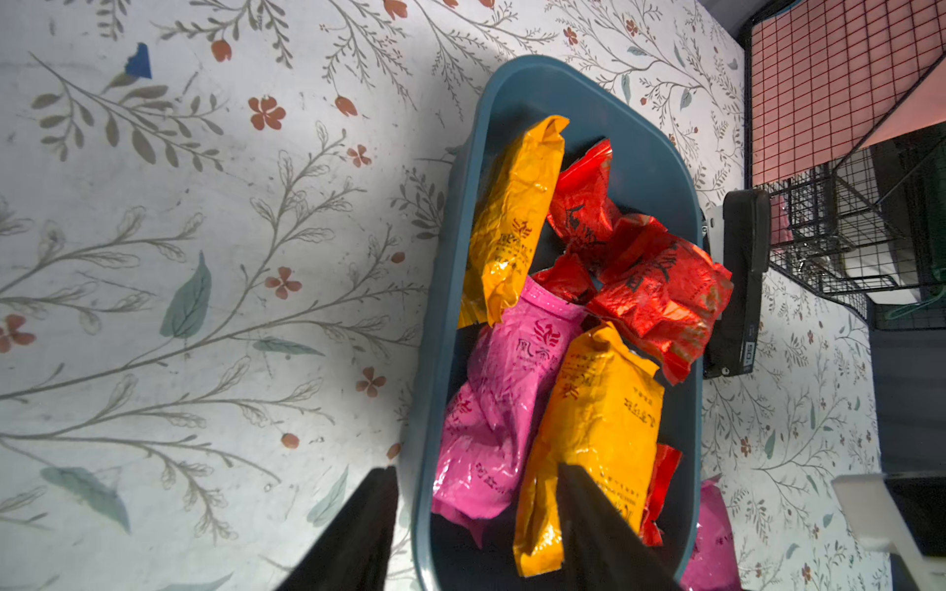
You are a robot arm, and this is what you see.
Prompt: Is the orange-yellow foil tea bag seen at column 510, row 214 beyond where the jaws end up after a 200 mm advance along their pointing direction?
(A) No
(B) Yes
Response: A

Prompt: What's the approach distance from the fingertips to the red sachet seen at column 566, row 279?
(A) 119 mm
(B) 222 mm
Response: A

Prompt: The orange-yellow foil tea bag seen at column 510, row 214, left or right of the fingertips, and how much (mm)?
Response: 18 mm right

